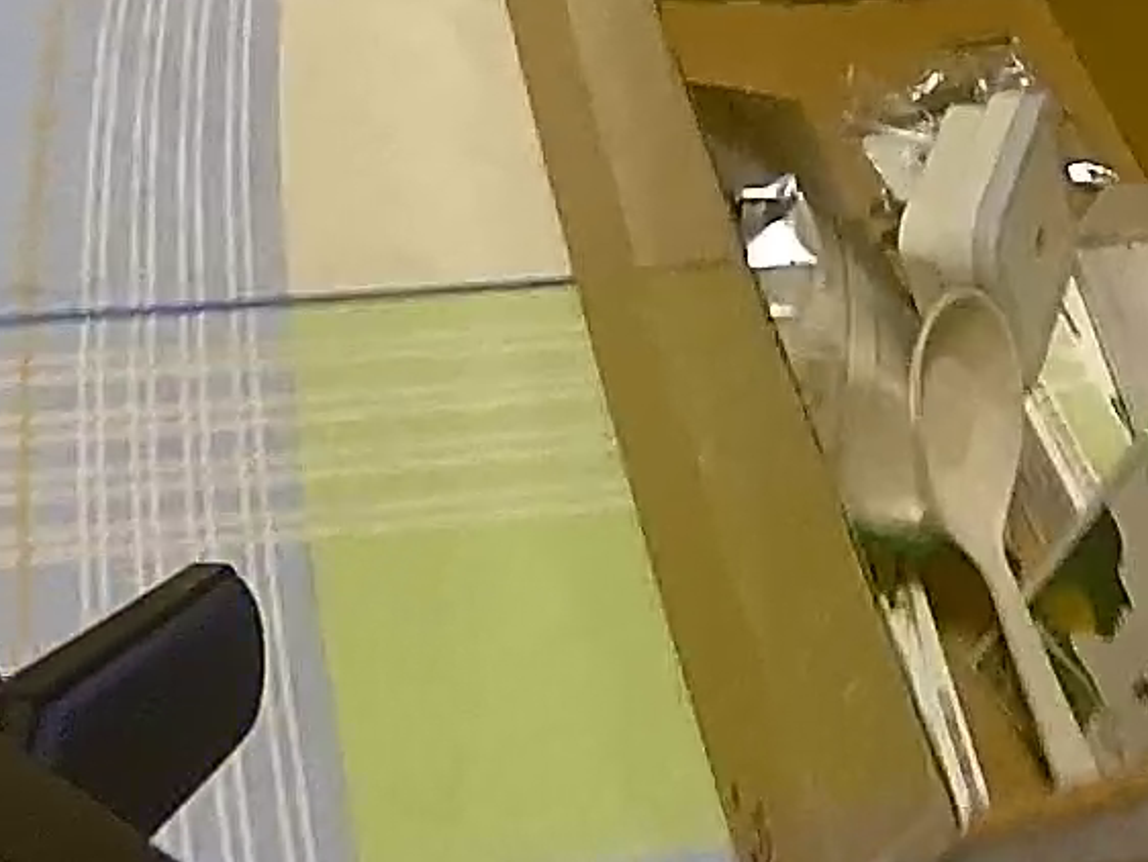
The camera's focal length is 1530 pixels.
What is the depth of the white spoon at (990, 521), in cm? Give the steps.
Actual span ≈ 10.9 cm
Edges: (946, 295), (1027, 710)
Span in the image = √((1027 − 946)² + (710 − 295)²) = 423 px
Depth = focal length × actual span ÷ span in the image = 1530 × 10.9 ÷ 423 = 39.4 cm
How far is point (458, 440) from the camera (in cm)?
40.1
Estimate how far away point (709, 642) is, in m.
0.341
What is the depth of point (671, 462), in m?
0.357
